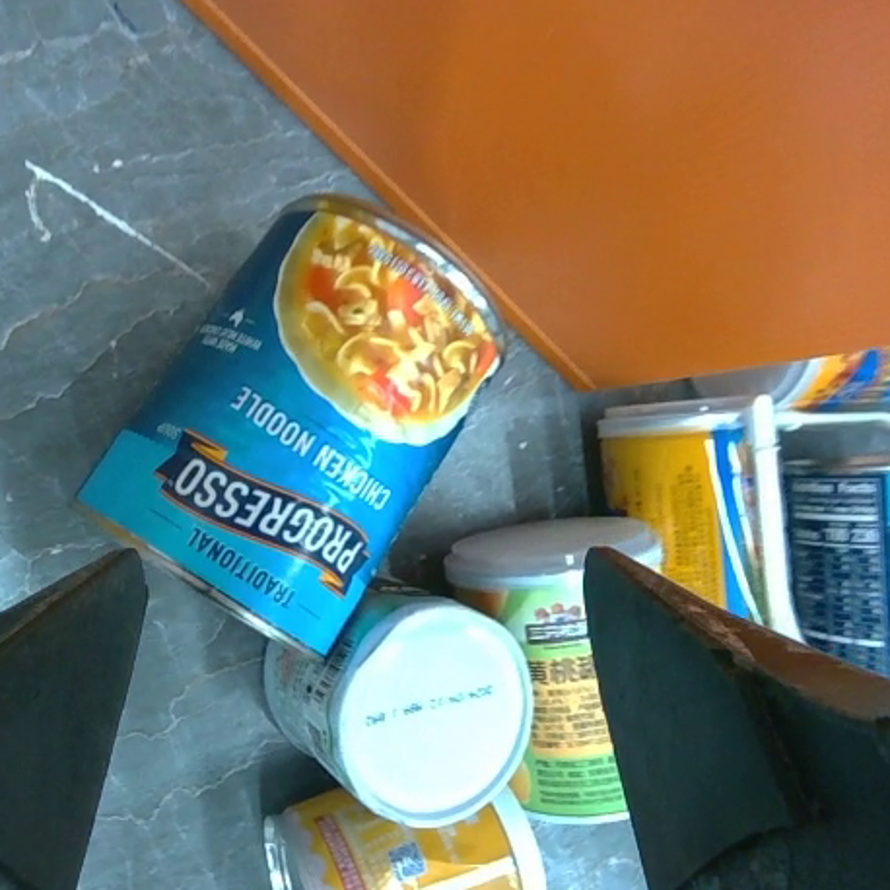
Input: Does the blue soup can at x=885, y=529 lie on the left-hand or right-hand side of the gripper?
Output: right
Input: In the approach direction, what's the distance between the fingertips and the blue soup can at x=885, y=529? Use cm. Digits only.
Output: 9.1
